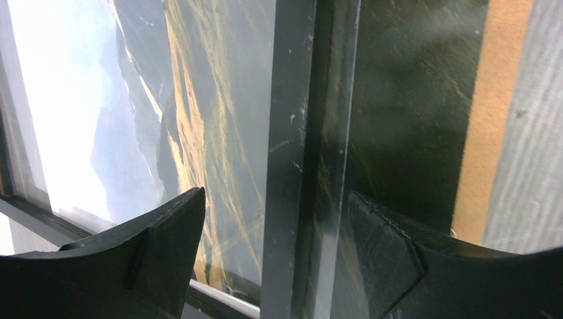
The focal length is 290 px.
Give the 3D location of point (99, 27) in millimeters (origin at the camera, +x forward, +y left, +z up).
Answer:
(226, 145, 107)

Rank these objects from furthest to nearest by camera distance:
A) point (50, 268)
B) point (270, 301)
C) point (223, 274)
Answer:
point (223, 274), point (270, 301), point (50, 268)

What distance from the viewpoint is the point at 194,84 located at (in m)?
0.191

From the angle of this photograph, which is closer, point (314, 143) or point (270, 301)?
point (314, 143)

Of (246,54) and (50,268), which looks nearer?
(50,268)

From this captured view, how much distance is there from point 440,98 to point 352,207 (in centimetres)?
6.4

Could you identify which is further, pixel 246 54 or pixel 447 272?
pixel 246 54

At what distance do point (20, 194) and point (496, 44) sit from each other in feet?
1.634

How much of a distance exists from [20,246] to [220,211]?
1.309ft

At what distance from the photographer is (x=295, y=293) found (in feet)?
0.537

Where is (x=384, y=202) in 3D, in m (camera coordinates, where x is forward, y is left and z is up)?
(0.147, -0.053, -0.021)

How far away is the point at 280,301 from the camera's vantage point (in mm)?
163

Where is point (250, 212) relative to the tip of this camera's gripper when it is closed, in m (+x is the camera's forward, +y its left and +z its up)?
(0.041, 0.018, -0.016)

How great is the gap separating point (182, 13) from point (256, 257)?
0.168 metres

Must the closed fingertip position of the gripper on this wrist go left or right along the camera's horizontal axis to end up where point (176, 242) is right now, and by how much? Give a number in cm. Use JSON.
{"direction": "left", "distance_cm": 3.8}

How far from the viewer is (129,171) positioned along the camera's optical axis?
0.246 m

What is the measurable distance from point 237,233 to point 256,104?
9.1cm

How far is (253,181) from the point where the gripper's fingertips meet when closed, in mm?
38

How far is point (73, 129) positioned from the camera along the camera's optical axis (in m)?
0.275

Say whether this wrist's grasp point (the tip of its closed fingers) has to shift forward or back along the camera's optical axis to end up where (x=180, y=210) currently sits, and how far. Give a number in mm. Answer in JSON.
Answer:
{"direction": "back", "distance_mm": 34}

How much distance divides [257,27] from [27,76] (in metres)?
0.284

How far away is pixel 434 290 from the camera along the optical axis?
0.068 metres

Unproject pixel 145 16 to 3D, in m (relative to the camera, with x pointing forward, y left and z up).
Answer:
(0.200, 0.096, 0.102)

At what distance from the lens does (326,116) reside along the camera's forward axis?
5.98 inches

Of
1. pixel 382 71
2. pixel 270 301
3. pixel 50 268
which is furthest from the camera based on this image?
pixel 270 301

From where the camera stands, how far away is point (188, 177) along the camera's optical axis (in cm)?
21.2

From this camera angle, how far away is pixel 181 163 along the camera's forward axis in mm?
213
